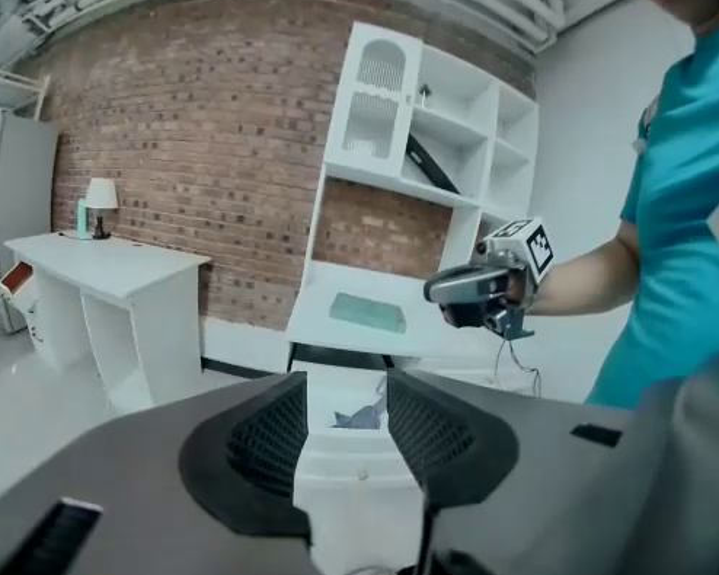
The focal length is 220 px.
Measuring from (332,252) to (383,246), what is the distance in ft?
0.908

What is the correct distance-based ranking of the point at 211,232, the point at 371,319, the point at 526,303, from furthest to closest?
the point at 211,232 > the point at 371,319 > the point at 526,303

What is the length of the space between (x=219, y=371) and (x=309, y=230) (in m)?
1.065

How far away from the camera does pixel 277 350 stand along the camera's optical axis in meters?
1.274

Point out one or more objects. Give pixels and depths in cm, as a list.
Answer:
- umbrella (361, 417): 53.7 cm

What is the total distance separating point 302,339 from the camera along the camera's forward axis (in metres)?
0.554

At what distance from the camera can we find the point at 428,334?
737 millimetres

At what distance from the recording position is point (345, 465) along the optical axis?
360 mm

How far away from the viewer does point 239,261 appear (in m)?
1.079

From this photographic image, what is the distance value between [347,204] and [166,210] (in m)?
1.012

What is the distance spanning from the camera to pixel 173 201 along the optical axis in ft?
2.990

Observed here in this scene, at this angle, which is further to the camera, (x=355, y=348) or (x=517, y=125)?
(x=517, y=125)

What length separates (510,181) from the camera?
998mm

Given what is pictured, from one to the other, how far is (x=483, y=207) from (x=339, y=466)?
104.8cm

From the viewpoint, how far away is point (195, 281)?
3.103 ft

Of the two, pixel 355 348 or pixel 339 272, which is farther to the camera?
pixel 339 272

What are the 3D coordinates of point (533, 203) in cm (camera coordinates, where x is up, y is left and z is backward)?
(45.4, -99.0, -101.4)

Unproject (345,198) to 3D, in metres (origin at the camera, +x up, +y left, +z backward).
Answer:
(0.451, 0.068, -1.059)
